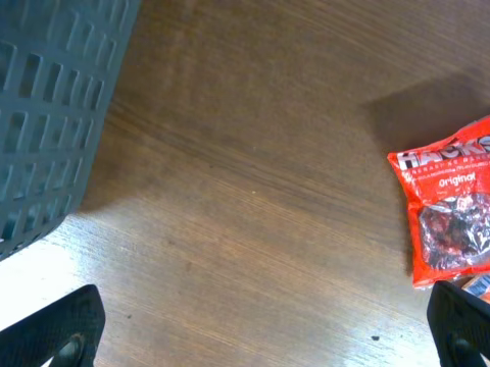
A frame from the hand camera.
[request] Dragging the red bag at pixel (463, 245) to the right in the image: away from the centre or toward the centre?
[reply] away from the centre
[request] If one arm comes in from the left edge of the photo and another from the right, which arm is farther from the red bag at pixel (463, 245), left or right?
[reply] left
